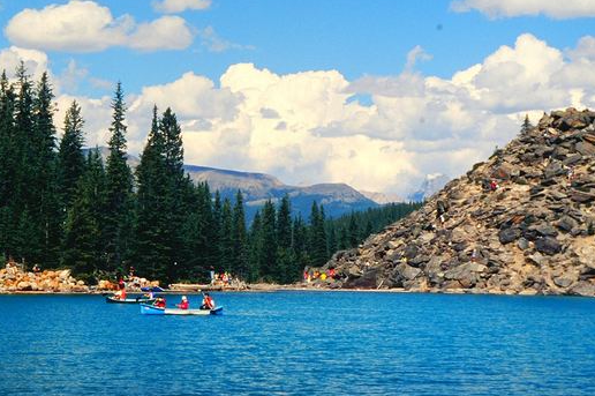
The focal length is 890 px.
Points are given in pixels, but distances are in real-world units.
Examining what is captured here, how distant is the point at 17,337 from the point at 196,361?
19.5m

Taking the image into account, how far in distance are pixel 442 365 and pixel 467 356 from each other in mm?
7270

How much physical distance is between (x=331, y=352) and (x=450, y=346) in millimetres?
12746

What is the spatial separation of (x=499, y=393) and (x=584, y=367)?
15.8m

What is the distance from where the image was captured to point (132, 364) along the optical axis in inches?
2350

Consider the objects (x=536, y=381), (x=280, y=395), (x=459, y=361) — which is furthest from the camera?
(x=459, y=361)

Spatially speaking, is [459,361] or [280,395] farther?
[459,361]

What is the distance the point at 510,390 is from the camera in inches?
2067

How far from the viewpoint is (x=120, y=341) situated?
74.6m

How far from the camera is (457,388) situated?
52957 mm

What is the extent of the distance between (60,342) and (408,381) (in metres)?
30.2

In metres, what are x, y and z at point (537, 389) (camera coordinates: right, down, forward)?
(13.95, 11.13, 53.28)

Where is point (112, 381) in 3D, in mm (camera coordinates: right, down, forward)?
(-10687, 10586, 51448)

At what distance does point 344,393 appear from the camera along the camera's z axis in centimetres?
4979

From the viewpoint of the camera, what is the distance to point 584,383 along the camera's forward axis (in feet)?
185

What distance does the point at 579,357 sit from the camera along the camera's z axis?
71.5 meters

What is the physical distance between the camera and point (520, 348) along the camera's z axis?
78005mm

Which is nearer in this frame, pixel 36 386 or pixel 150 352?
pixel 36 386

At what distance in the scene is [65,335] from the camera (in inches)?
3028

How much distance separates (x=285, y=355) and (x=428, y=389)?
59.5 feet

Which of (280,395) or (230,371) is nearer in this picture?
(280,395)

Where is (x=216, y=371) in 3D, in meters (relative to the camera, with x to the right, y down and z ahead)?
(-5.24, 11.11, 57.59)

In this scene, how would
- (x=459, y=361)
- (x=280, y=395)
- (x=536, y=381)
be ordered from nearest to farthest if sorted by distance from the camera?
(x=280, y=395) → (x=536, y=381) → (x=459, y=361)
